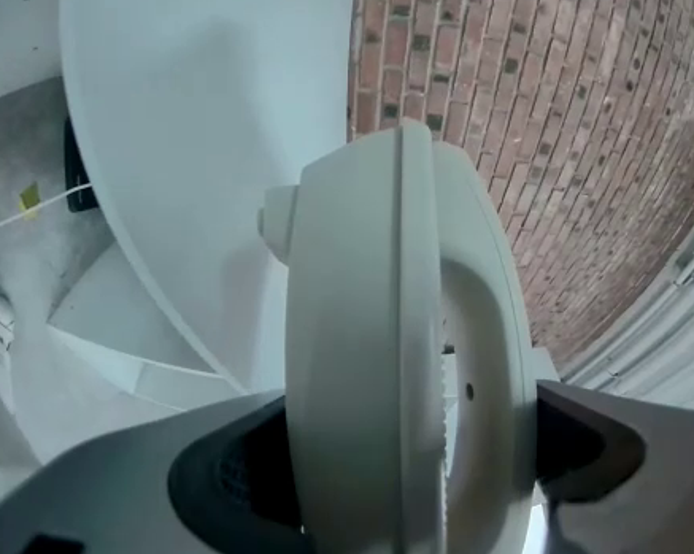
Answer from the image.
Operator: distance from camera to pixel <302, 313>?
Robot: about 7 centimeters
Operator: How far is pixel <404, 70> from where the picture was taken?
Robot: about 45 centimeters
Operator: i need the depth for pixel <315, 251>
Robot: about 7 centimeters
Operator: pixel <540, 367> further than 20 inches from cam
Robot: yes
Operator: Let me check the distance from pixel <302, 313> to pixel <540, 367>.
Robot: about 154 centimeters
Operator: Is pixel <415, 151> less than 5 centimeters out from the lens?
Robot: no
